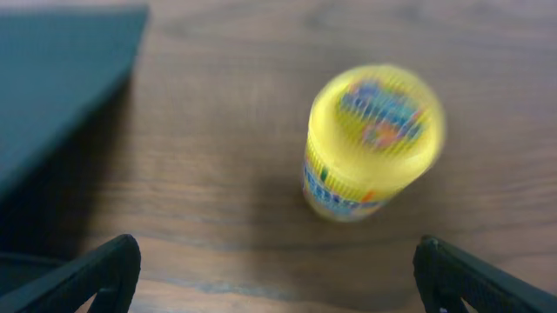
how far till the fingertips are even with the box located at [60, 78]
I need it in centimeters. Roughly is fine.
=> ~16 centimeters
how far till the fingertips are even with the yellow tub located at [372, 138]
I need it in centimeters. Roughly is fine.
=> ~3 centimeters
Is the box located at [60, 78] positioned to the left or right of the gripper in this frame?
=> Left
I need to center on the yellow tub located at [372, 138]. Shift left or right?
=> Right
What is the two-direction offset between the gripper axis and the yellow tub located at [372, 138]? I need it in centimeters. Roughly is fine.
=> Right: 4 centimeters, up: 3 centimeters
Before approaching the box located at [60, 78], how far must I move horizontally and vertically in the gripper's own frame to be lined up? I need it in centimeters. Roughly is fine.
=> Left: 18 centimeters, up: 3 centimeters
